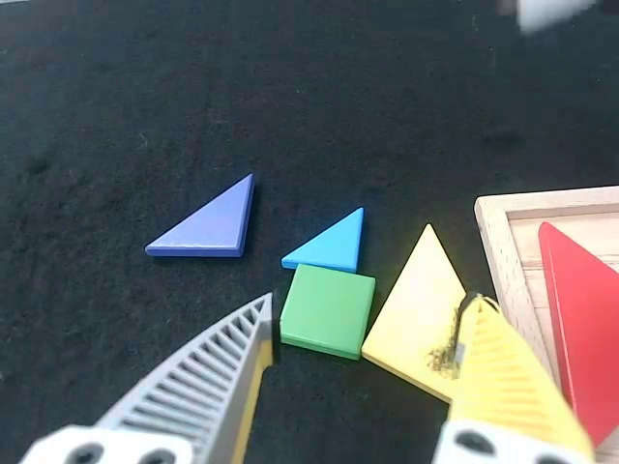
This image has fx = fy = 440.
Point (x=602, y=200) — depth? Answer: about 0.192 m
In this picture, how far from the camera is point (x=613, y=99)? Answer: about 0.238 m
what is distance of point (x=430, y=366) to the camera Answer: about 0.164 m
